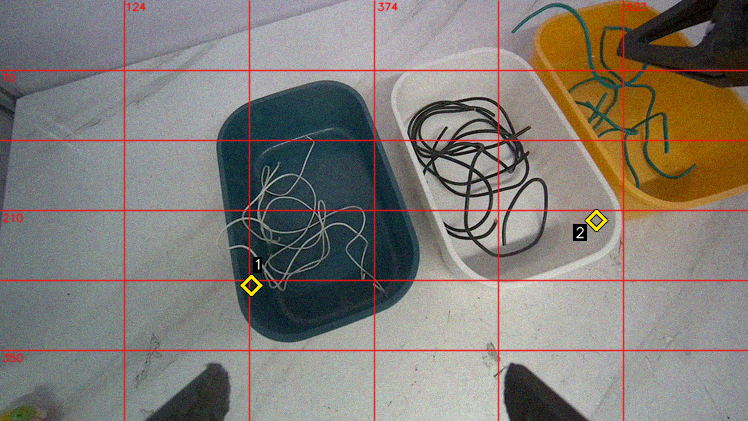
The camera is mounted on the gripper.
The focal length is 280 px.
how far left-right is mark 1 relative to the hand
Roughly 0.107 meters left for mark 1.
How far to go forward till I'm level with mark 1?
I'd say 0.144 meters.
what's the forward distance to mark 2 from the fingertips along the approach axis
0.171 meters ahead.
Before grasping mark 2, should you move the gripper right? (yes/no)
yes
